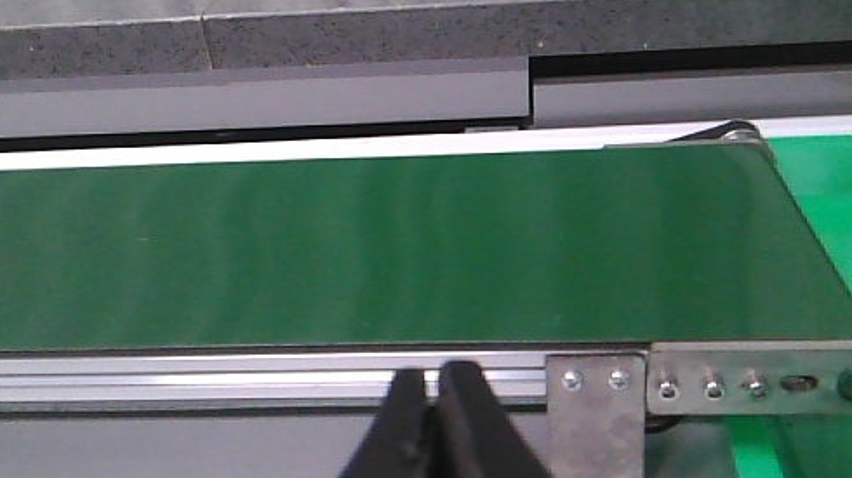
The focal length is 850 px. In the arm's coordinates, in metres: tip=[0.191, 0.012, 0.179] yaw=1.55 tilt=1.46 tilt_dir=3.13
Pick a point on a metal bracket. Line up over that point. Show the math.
Metal bracket: pixel (599, 418)
Where the gripper would land: below the image
Gap right in the image ≈ 0.047 m
Gap up in the image ≈ 0.142 m
Image right, in the arm's axes = (cos(yaw), sin(yaw)) = (cos(1.55), sin(1.55)) = (0.021, 1.000)
Image up, in the arm's axes = (-sin(yaw), cos(yaw)) = (-1.000, 0.021)
Move = gap right * image right + gap up * image up = 0.047 * (0.021, 1.000) + 0.142 * (-1.000, 0.021) = (-0.141, 0.050) m
Goal = tip + move = (0.191, 0.012) + (-0.141, 0.050) = (0.050, 0.062) m
Distance to move = sqrt((-0.141)^2 + 0.050^2) = 0.150 m
Lined up to begin with (within 0.02 m)? 0.150 >= 0.02, so no
